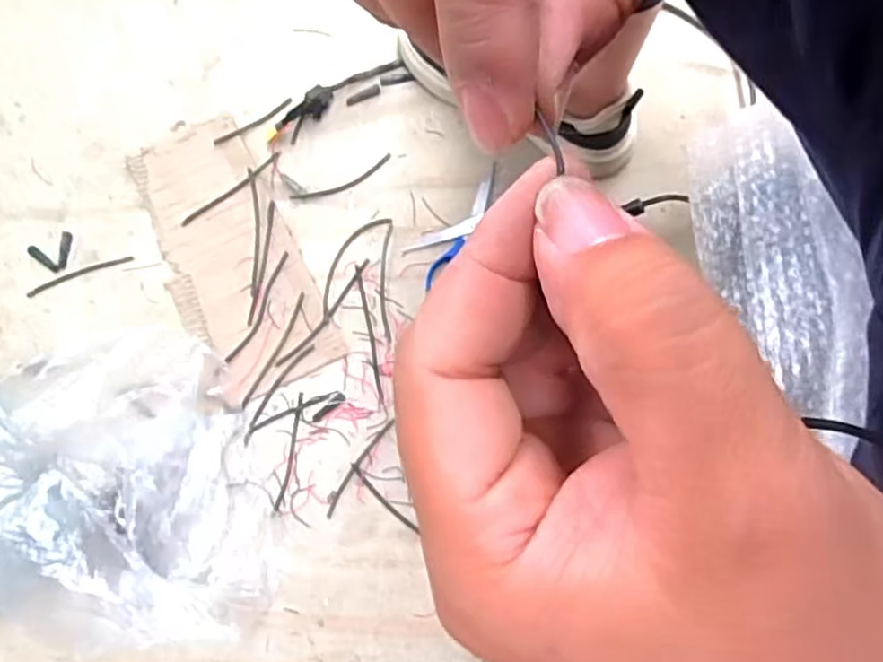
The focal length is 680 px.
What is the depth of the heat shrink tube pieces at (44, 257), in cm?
71.9
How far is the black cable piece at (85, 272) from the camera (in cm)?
71.3
